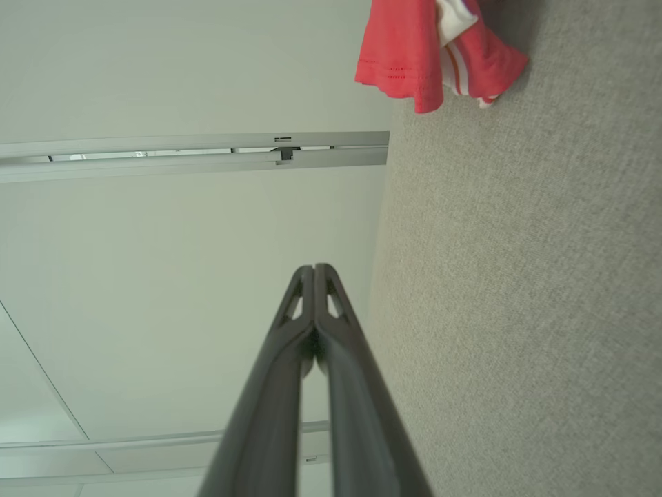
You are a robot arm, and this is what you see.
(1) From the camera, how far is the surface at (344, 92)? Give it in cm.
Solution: ~68.9 cm
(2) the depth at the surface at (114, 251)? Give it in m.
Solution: ~0.773 m
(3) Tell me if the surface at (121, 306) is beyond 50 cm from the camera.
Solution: Yes
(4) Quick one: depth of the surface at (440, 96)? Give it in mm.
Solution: ~185 mm
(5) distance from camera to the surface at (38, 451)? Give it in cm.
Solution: ~111.3 cm
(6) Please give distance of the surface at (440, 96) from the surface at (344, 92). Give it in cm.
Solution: ~55.7 cm
